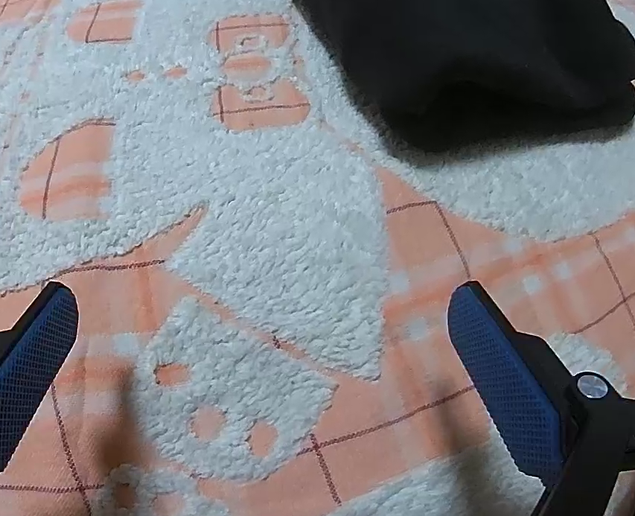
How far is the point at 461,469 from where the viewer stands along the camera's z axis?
0.15 metres

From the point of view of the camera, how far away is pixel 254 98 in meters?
0.21

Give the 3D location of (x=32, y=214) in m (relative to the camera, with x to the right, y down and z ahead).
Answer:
(-0.114, -0.013, 0.160)

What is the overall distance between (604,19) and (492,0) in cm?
7.6

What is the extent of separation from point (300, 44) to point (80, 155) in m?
0.14

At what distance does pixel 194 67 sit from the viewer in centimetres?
21.9

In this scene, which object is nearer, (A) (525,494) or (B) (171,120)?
(A) (525,494)

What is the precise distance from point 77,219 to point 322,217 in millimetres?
97

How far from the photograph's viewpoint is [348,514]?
13.5 centimetres

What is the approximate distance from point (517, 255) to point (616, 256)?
66mm

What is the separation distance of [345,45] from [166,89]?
93 mm

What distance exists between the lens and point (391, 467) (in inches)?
5.68

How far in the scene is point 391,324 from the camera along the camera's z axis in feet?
0.55

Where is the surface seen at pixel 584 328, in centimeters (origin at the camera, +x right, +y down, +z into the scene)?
(11.9, 3.7, 17.9)

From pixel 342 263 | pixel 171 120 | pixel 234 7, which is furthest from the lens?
pixel 234 7

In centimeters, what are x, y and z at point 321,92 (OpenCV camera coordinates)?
(0.3, -8.3, 22.3)

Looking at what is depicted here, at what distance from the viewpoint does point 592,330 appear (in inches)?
7.09

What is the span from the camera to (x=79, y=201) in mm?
167

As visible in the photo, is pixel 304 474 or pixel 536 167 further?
pixel 536 167

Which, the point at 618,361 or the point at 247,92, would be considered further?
the point at 247,92

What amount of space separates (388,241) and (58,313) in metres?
0.12

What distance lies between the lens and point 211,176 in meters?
0.18

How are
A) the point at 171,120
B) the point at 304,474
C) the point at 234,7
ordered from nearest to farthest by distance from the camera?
the point at 304,474
the point at 171,120
the point at 234,7
